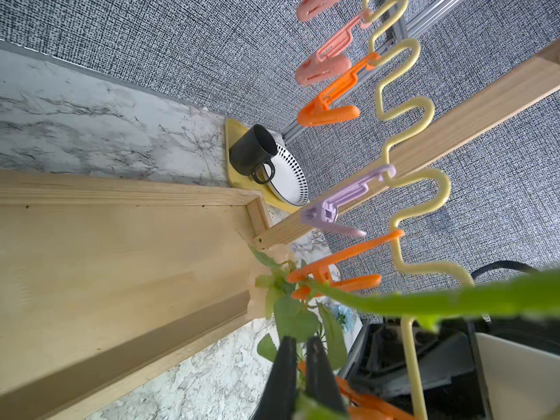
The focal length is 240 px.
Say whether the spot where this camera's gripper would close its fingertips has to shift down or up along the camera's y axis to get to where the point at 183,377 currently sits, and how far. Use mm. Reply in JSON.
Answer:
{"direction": "down", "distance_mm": 166}

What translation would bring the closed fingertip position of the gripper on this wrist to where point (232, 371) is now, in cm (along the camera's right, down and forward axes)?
(-8.3, 19.6, 29.1)

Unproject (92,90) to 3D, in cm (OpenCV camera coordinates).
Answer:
(-30.1, -18.1, 40.5)

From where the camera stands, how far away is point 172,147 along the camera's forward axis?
1.570 ft

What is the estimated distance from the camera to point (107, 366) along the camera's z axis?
0.922ft

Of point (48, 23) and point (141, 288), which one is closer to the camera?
point (141, 288)

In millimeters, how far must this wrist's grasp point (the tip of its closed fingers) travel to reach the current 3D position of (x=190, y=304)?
332

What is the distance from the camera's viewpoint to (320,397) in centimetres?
6.2

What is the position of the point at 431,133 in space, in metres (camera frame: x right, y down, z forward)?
(0.216, -0.102, 0.320)

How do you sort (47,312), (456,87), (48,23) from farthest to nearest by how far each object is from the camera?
(456,87), (48,23), (47,312)

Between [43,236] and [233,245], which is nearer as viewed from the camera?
[43,236]

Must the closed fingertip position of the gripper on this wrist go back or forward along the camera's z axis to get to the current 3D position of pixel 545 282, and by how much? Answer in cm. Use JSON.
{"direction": "back", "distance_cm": 6.0}

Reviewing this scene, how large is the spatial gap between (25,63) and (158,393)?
45.1 cm

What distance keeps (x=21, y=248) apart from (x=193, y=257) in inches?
7.66

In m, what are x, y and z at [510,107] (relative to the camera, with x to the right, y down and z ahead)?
(0.285, -0.120, 0.272)

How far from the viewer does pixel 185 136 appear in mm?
514

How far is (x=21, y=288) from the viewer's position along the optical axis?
0.851 feet

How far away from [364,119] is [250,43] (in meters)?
0.423

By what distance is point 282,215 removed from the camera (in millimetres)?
662

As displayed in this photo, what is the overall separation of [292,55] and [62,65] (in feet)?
1.496

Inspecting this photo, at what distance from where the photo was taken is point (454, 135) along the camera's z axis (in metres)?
0.306

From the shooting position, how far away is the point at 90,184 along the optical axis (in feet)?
0.983

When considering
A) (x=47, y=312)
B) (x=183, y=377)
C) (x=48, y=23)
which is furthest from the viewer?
(x=48, y=23)

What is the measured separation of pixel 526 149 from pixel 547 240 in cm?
22.2

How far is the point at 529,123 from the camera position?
54.6cm

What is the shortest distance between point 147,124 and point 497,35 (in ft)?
2.800
